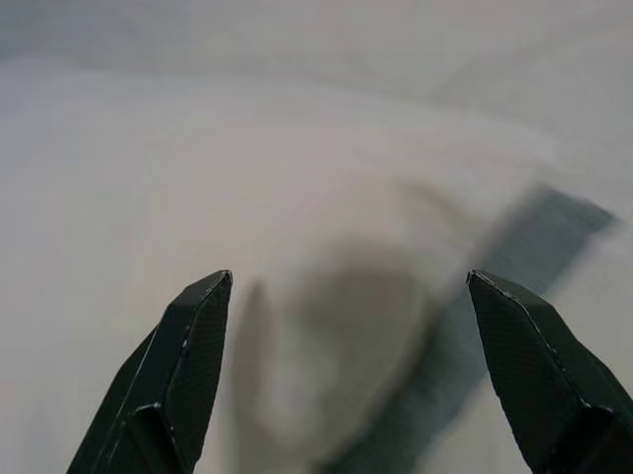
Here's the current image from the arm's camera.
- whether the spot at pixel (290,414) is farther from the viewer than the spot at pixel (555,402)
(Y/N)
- Y
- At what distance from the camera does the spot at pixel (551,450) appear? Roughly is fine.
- 74 millimeters
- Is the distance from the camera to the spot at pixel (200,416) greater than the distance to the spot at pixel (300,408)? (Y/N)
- N
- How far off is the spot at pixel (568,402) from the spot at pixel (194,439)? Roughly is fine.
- 69 millimeters
